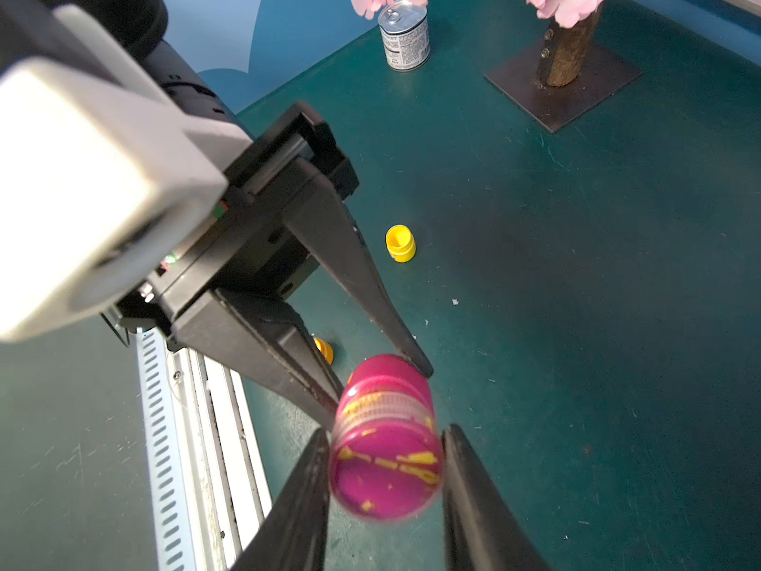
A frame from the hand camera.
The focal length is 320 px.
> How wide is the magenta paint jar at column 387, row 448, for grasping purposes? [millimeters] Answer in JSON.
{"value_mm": 28}
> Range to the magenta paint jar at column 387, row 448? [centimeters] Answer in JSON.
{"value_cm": 8.2}
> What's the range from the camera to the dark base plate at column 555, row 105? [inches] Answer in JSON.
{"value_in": 16.9}
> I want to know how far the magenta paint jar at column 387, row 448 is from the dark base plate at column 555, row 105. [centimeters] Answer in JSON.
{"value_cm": 48.6}
